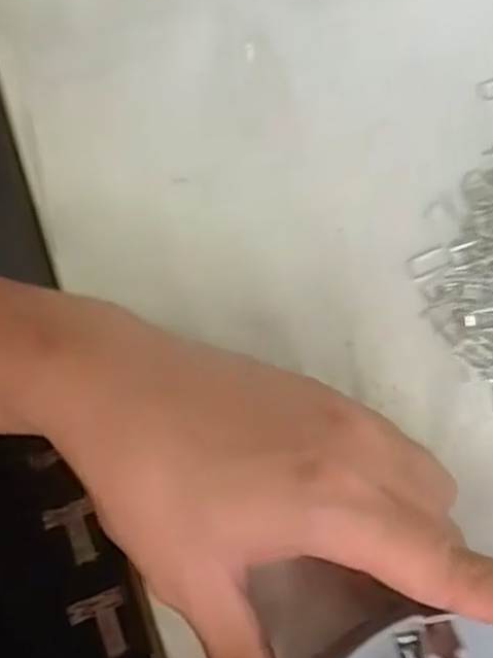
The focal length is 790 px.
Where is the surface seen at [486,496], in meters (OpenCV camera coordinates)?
(0.087, 0.061, 0.274)

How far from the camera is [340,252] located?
30.1 cm

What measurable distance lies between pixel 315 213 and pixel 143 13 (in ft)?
0.36

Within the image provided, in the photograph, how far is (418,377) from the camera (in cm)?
28.7

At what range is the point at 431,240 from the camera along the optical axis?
30.1 centimetres

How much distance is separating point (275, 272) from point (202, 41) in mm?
101

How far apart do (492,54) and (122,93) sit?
0.15 m

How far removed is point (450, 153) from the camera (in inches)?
12.14

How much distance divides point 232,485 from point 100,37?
20.2 centimetres

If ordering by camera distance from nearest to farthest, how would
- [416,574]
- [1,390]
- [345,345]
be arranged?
[416,574] → [1,390] → [345,345]

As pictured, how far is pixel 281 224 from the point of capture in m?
0.31

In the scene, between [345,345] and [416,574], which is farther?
[345,345]

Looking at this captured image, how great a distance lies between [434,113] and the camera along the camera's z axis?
1.029 feet

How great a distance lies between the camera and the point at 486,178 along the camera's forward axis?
12.04 inches

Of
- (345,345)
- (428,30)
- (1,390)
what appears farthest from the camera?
(428,30)

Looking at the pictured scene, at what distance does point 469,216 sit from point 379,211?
35 millimetres

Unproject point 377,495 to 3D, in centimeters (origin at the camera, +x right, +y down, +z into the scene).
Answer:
(3.8, 4.8, 22.1)

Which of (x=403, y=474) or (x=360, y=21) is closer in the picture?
(x=403, y=474)

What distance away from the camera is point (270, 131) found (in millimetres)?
316

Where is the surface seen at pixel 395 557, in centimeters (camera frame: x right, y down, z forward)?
(4.2, 6.5, 21.6)

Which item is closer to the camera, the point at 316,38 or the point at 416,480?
the point at 416,480

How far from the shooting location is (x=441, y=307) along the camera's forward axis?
29.2 centimetres

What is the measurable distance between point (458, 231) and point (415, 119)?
48 mm
